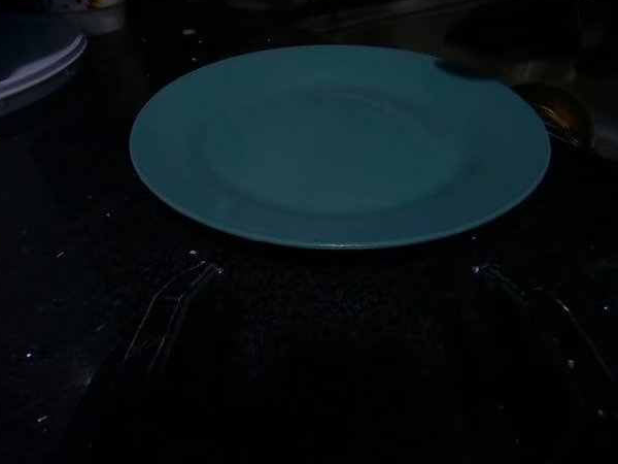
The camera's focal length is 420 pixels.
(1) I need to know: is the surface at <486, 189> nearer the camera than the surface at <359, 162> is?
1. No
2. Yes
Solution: 2
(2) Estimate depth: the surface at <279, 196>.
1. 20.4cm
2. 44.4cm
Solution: 1
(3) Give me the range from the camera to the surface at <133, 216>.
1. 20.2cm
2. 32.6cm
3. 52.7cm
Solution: 1
